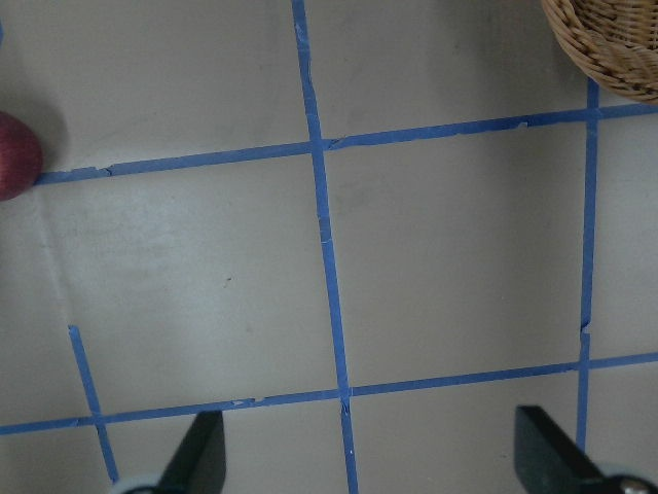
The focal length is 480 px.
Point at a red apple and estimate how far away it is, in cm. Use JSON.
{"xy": [22, 156], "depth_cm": 37.3}
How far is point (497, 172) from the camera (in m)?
0.417
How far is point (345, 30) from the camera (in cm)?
38.4
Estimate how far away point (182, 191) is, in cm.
41.6
